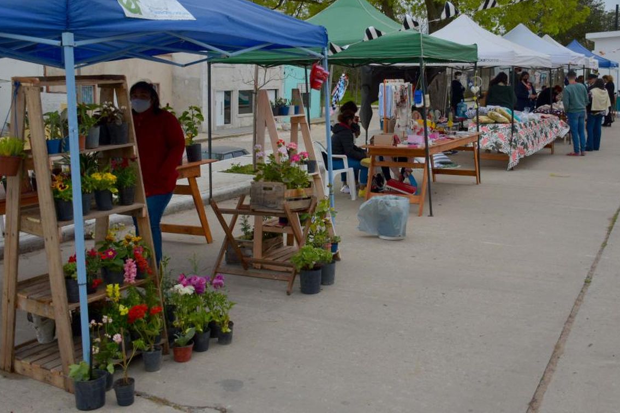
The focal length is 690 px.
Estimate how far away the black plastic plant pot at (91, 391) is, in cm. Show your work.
Endpoints: (96, 372), (96, 409)
Actual size ≈ 20.0 cm
Size in pixels = 409 − 372 = 37 px
Distance from the camera = focal length × actual size / size in pixels = 690 × 20.0 / 37 = 373.0 cm
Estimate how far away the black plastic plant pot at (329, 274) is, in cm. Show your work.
Endpoints: (328, 262), (328, 285)
Actual size ≈ 19.7 cm
Size in pixels = 285 − 262 = 23 px
Distance from the camera = focal length × actual size / size in pixels = 690 × 19.7 / 23 = 591.0 cm
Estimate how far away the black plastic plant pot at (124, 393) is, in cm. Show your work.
Endpoints: (124, 377), (124, 406)
Actual size ≈ 16.1 cm
Size in pixels = 406 − 377 = 29 px
Distance from the camera = focal length × actual size / size in pixels = 690 × 16.1 / 29 = 383.1 cm
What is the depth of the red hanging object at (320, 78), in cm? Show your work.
Endpoints: (317, 63), (317, 90)
Actual size ≈ 25.7 cm
Size in pixels = 90 − 63 = 27 px
Distance from the camera = focal length × actual size / size in pixels = 690 × 25.7 / 27 = 656.8 cm
